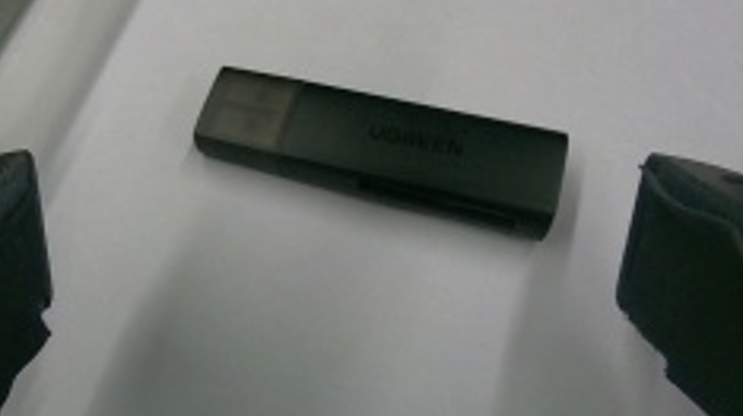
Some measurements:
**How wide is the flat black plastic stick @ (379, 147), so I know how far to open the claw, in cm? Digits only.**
1.7

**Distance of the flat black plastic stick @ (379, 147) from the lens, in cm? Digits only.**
11.5

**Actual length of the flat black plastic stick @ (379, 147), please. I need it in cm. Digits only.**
6.2

